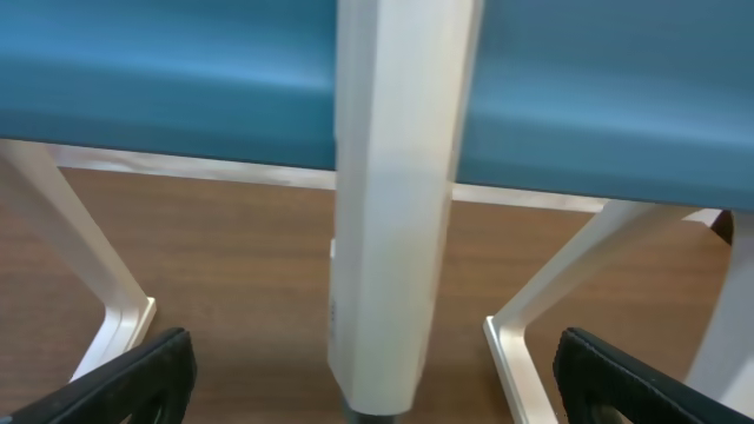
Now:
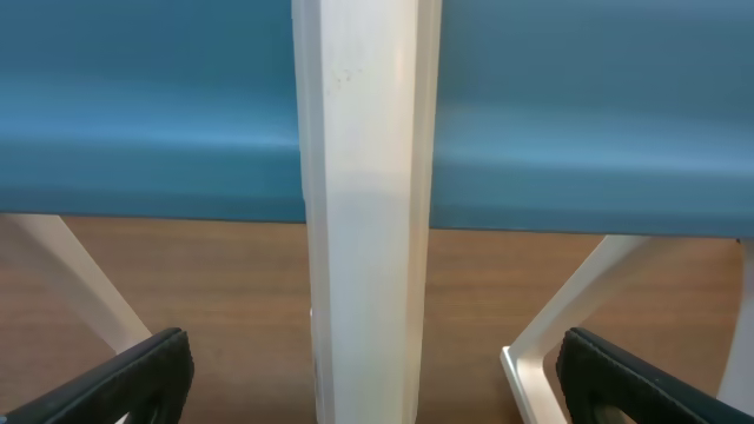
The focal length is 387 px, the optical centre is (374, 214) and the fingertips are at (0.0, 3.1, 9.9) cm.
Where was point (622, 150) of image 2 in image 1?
[644, 116]
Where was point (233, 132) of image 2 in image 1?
[259, 69]
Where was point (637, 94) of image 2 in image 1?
[666, 60]
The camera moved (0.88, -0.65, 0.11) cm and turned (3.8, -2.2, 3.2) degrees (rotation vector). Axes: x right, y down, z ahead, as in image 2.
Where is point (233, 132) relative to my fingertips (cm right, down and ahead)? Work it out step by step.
Match in image 1: (259, 69)
Lens distortion: small
Without the rotation = (259, 69) rotated by (-3.8, 2.2, -3.2) degrees = (270, 105)
Parallax in x = 270 - 233 = 37 px
Pixels from centre = 270 - 374 = -104 px
Depth = (focal length * move right - pixels from centre * move ahead) / parallax = (387 * 0.88 - (-104) * 0.11) / 37 = (340.56 - (-11.44)) / 37 = 352 / 37 = 9.5 cm
Right of the camera = (x - centre x) * depth / focal length = (233 - 374) * 9.5 / 387 = -3.5 cm
Down from the camera = (y - centre y) * depth / focal length = (132 - 214) * 9.5 / 387 = -2.0 cm
From the fingertips = (right, down, depth) - fingertips = (-3.5, -2.0, 9.5) - (0.0, 3.1, 9.9) = (-3.5, -5.1, -0.4) cm
Would the fingertips close on that exact spot? no
